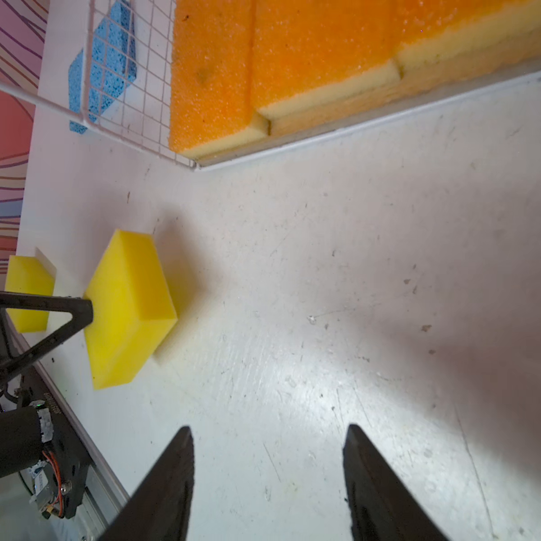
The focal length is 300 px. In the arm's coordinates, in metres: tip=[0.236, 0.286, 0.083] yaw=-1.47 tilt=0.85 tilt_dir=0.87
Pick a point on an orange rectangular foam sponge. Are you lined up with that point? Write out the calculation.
Orange rectangular foam sponge: pixel (324, 46)
Going straight down, the gripper lands at: (349, 389)
Error right in the picture: about 0.009 m, ignoring height (the point only appears left of the landing spot because of the viewpoint)
Error up in the picture: about 0.145 m
Picture right, in the arm's axes = (cos(yaw), sin(yaw)) = (cos(-1.47), sin(-1.47)) = (0.101, -0.995)
Picture up, in the arm's axes = (-sin(yaw), cos(yaw)) = (0.995, 0.101)
Move = error right * picture right + error up * picture up = 0.009 * (0.101, -0.995) + 0.145 * (0.995, 0.101) = (0.145, 0.006) m
New position = tip + move = (0.236, 0.286) + (0.145, 0.006) = (0.381, 0.292) m
Length of the move = sqrt(0.145^2 + 0.006^2) = 0.145 m
Lined up (within 0.02 m)? 0.145 >= 0.02, so no
